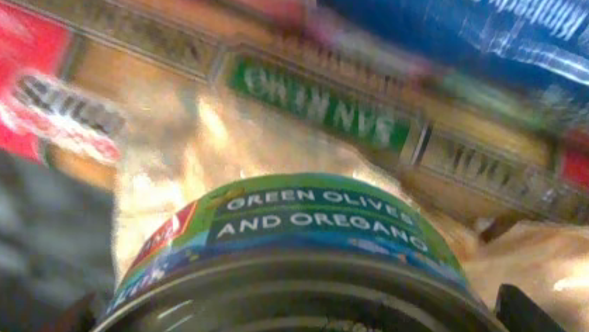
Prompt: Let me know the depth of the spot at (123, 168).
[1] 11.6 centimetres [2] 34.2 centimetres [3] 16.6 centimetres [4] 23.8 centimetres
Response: 3

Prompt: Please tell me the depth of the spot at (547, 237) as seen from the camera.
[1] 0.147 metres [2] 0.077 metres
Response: 1

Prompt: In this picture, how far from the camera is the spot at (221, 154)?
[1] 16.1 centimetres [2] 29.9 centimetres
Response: 1

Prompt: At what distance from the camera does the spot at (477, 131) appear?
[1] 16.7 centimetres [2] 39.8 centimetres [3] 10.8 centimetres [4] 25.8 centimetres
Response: 1

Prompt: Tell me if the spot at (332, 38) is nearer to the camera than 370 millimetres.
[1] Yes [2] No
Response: 1

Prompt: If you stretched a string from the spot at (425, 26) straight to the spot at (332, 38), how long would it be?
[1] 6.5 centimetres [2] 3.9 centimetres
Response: 2

